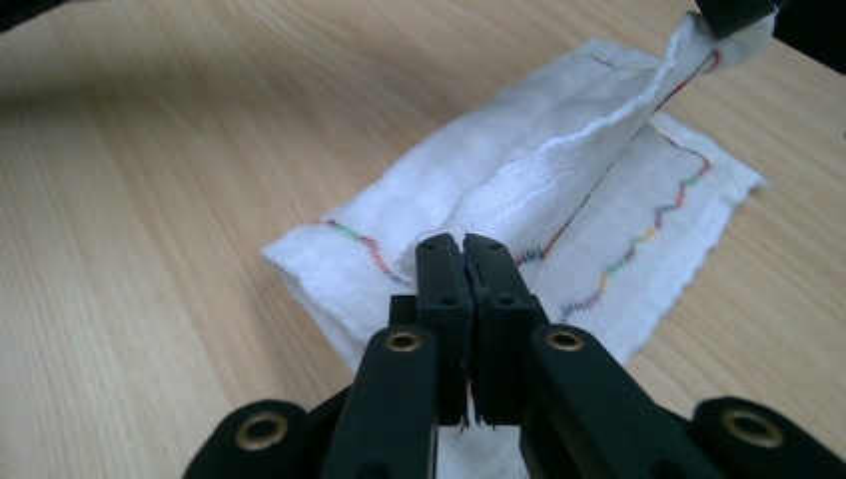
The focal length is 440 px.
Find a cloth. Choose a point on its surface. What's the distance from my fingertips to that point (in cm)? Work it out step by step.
Where the fingertips would meet: at (456, 264), depth: about 11.2 cm
Cloth: at (603, 230), depth: about 22.8 cm
Forward = object depth - fingertip depth = 22.8 - 11.2 = 11.6 cm
Right of the fingertips: about 8.7 cm
Down from the fingertips: about -1.1 cm
Distance = sqrt(forward^2 + right^2 + down^2) = sqrt(11.6^2 + 8.7^2 + (-1.1)^2) = 14.5 cm
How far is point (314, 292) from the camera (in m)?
0.170
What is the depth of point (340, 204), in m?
0.212
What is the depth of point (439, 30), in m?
0.322
